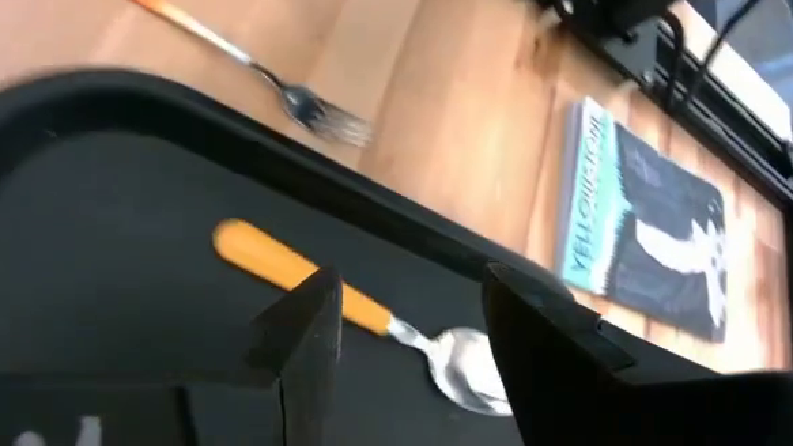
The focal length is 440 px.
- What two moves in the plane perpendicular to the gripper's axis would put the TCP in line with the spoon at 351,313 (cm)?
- left 2.3 cm / down 7.4 cm
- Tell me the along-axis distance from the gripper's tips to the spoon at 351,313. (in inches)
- 3.6 in
